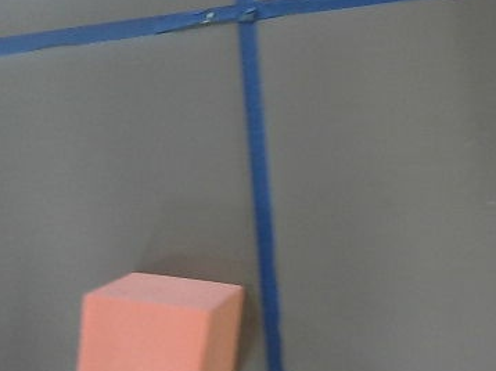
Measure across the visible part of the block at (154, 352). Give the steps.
True size ≈ 8.1 cm
Opposite edges: (79, 343), (234, 362)
Size in pixels = sqrt((234 - 79)^2 + (362 - 343)^2) = 156 px
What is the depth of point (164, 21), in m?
0.347
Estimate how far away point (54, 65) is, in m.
0.355
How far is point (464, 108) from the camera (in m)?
0.334
